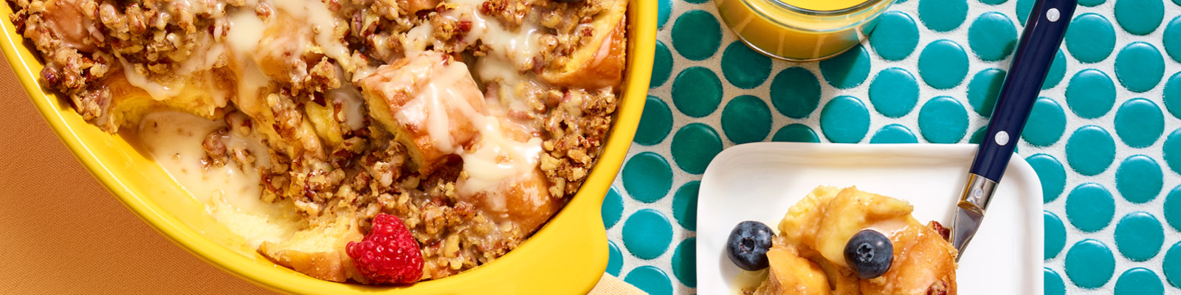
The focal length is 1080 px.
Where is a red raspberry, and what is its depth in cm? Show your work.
Position in the image: (387, 253)
Endpoints: (365, 236), (422, 276)
Size in the image = sqrt((422 - 365)**2 + (276 - 236)**2) = 70 px
True size ~ 2.2 cm
Distance = focal length * true size / size in the image = 1080 * 2.2 / 70 = 33.9 cm
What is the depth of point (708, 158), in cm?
43.4
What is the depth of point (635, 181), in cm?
43.3
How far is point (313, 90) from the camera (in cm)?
35.2
